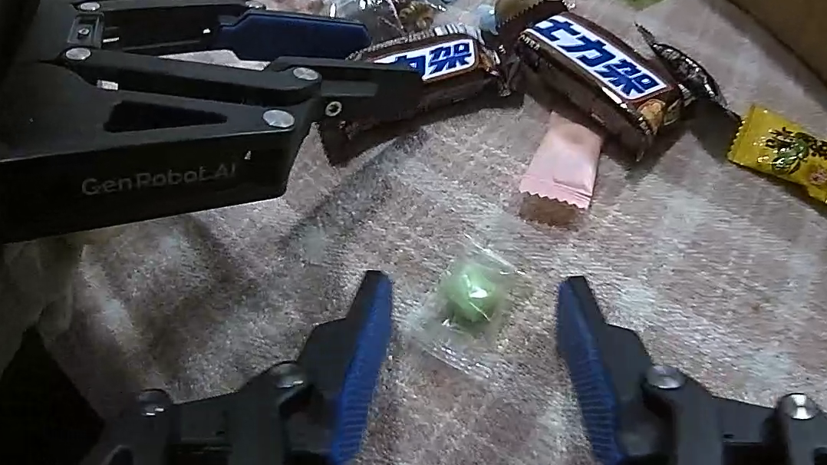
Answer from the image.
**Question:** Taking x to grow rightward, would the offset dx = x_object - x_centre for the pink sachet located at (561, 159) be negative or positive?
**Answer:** positive

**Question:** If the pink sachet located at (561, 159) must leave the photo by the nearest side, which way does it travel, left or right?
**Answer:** right

